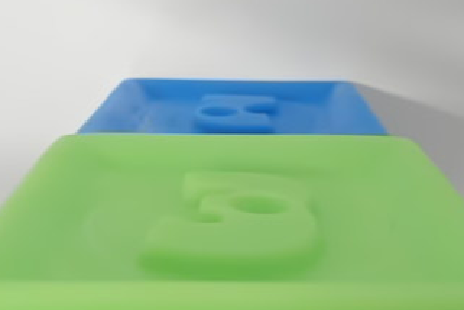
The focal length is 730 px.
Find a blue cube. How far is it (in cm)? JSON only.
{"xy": [152, 105], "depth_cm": 15.6}
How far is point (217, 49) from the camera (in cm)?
16.5
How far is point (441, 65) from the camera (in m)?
0.165
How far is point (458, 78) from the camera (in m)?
0.166
